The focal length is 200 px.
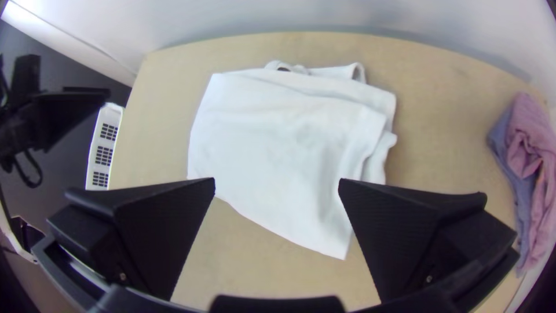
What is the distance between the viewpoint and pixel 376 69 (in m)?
0.264

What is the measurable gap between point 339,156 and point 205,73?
32.8 centimetres

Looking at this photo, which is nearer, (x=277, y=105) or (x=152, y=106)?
(x=277, y=105)

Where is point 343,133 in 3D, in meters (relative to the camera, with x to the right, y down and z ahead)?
(0.081, 0.000, 0.241)

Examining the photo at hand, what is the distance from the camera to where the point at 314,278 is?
22.8cm

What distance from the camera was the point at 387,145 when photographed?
0.724 feet

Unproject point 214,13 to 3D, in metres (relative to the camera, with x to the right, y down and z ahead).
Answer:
(-0.143, -0.267, 0.371)

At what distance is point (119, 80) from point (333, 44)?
1.526 metres

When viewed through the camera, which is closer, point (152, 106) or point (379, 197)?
point (379, 197)

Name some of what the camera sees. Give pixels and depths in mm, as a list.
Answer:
- shirt [284, 139]: 264 mm

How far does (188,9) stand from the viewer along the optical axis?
1.186 ft

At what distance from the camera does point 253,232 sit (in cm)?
28.1

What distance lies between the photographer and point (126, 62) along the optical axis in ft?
2.349

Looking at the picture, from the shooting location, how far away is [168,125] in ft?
1.364

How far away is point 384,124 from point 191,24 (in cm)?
48.0

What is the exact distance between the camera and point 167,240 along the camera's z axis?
0.191 ft

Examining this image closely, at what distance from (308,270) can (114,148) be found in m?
0.727

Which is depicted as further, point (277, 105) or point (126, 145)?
point (126, 145)
